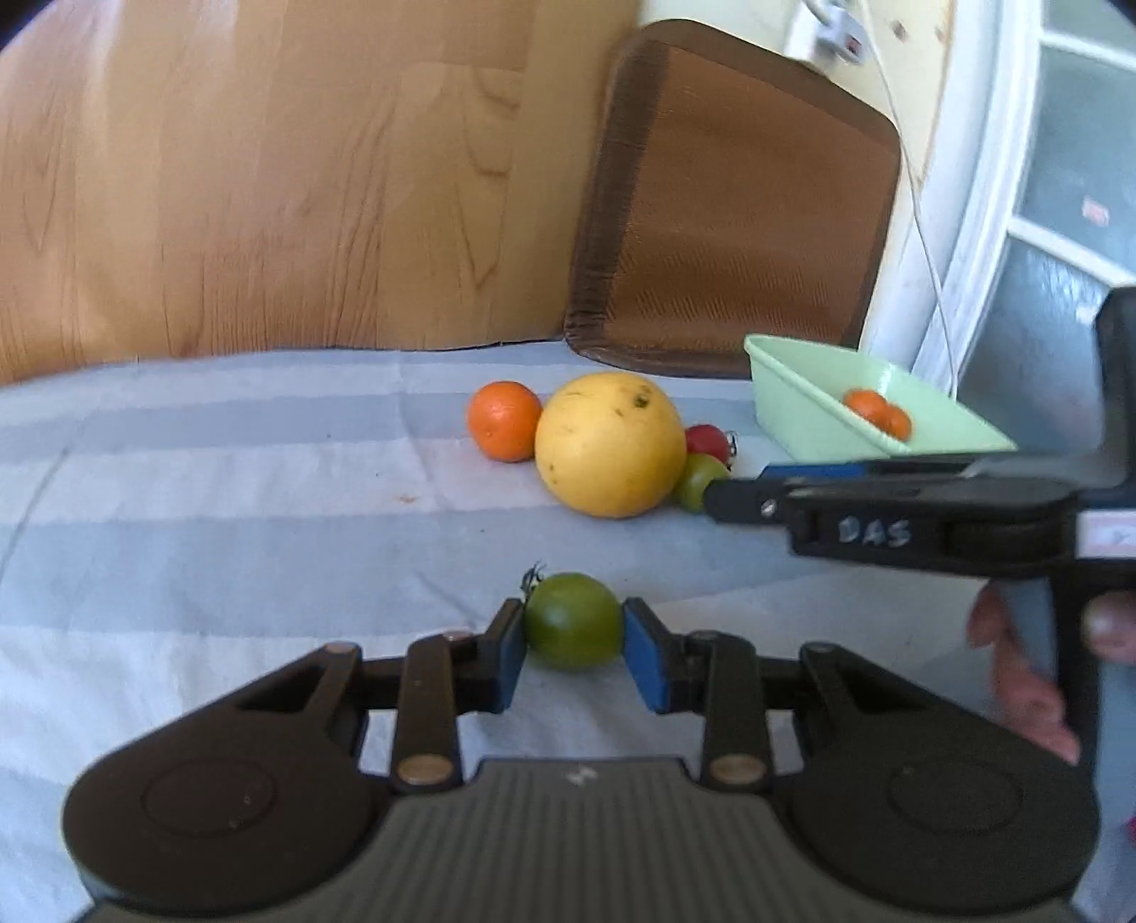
<question>open gripper how much for the yellow fruit? [millimetres] Just the number.</question>
<answer>62</answer>
<question>Quick one: depth of the wooden board near 219,175? [millimetres] Just the number.</question>
<answer>259</answer>
<question>Is it the yellow fruit or the orange tomato near 870,405 that's farther from the camera?</question>
<answer>orange tomato</answer>
